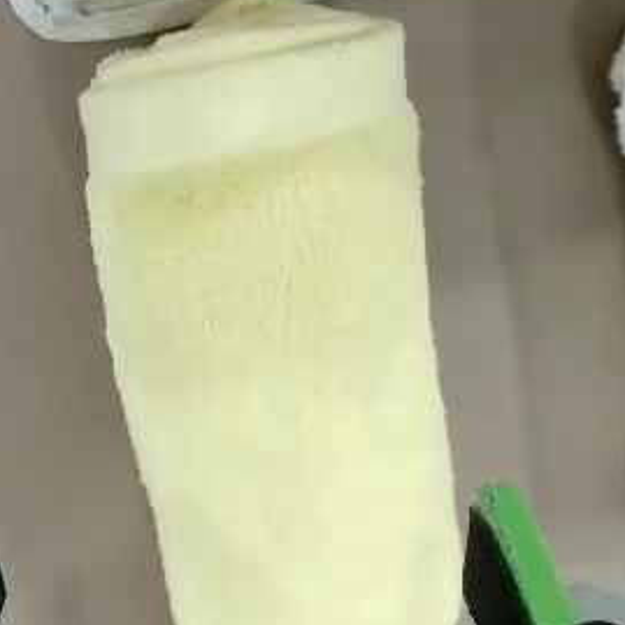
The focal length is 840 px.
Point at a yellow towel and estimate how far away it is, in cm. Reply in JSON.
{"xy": [254, 189], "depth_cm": 17.3}
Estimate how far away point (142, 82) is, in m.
0.18
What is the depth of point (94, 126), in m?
0.19
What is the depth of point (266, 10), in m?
0.20
